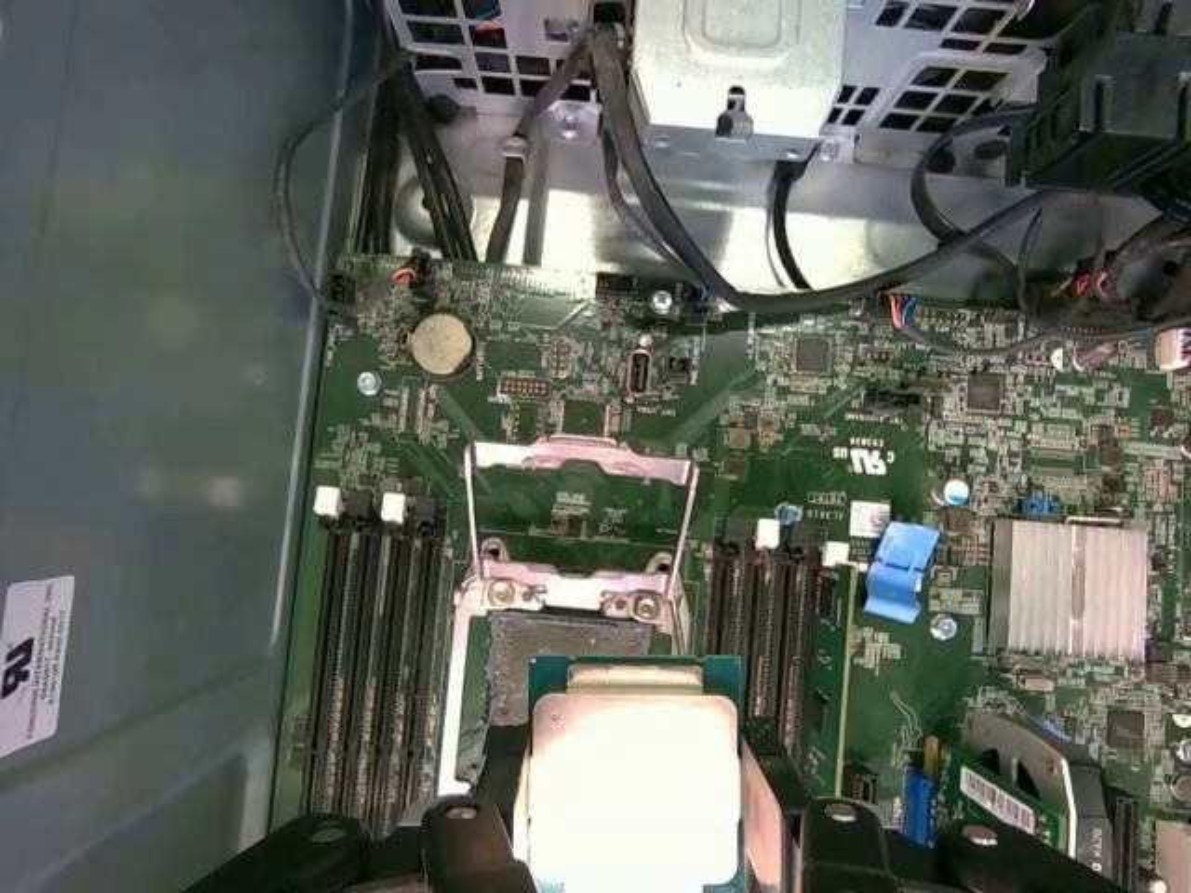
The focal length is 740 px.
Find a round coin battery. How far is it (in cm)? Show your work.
Position in the image: (441, 343)
Edges: (418, 321), (466, 369)
Size in the image = √((466 - 418)² + (369 - 321)²) = 68 px
Real size ≈ 2.2 cm
Depth = focal length · real size / size in the image = 740 · 2.2 / 68 = 23.9 cm
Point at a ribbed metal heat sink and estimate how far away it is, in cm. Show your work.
Position in the image: (1065, 586)
Edges: (991, 584), (1145, 595)
Size in the image = √((1145 - 991)² + (595 - 584)²) = 154 px
Real size ≈ 4.7 cm
Depth = focal length · real size / size in the image = 740 · 4.7 / 154 = 22.6 cm
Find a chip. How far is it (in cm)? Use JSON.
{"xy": [624, 784], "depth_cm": 14.5}
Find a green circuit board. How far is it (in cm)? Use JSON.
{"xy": [838, 428], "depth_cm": 24.4}
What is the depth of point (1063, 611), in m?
0.229
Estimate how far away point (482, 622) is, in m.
0.236
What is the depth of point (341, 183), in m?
0.253
